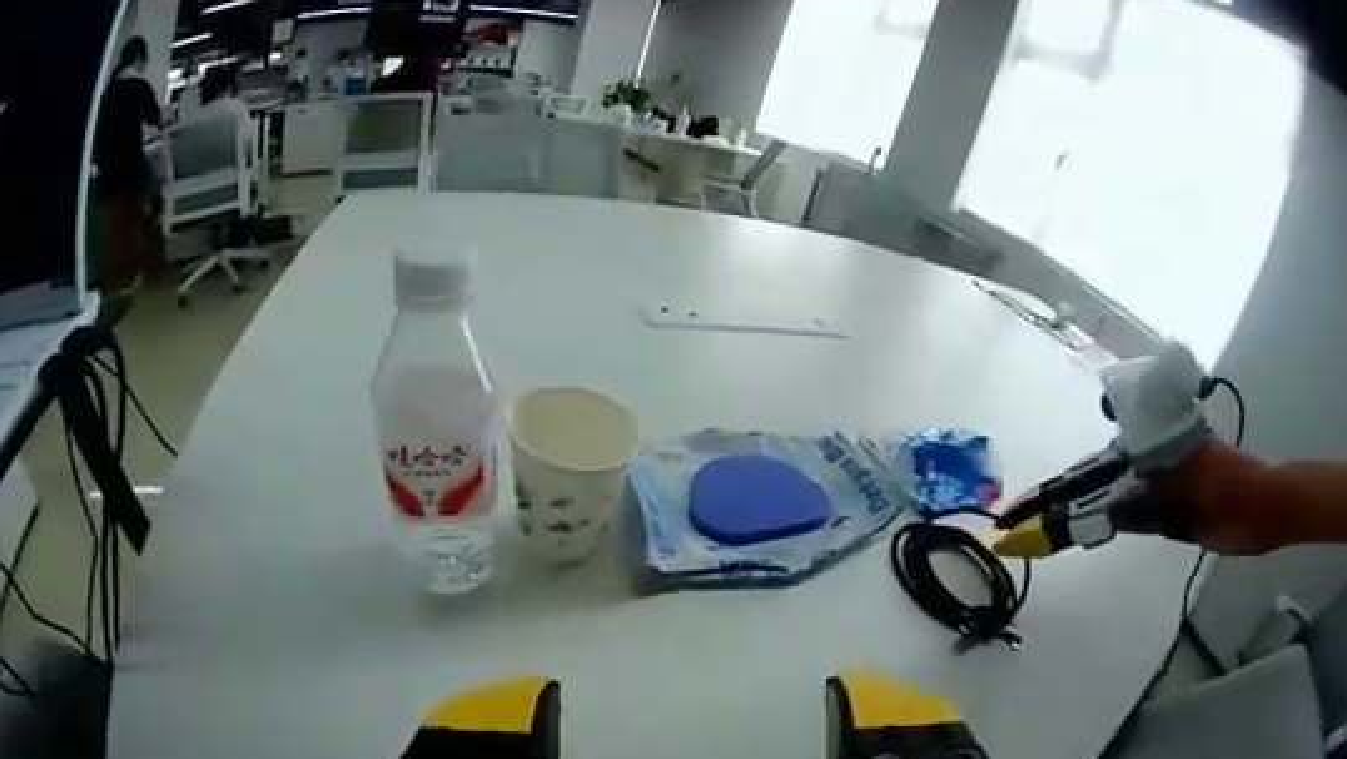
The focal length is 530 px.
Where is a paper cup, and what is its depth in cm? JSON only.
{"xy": [574, 437], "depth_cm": 29.0}
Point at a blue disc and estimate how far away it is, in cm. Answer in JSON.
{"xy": [747, 499], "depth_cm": 36.4}
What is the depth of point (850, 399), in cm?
55.6
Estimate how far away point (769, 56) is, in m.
3.92
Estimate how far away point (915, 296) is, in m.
1.06
